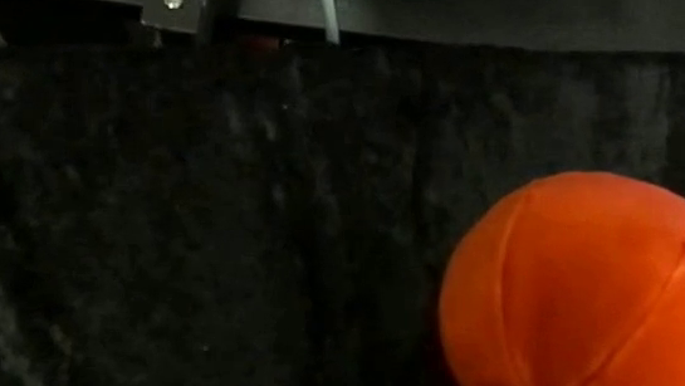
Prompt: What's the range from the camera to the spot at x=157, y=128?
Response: 27.1 centimetres

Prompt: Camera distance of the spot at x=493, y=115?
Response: 27.5 centimetres

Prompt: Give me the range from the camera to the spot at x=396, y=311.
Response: 25.9 centimetres

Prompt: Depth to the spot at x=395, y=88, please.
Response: 27.6 centimetres

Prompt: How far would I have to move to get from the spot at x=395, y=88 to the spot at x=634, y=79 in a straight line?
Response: 7.4 centimetres

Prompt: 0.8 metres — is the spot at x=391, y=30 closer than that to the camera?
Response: yes

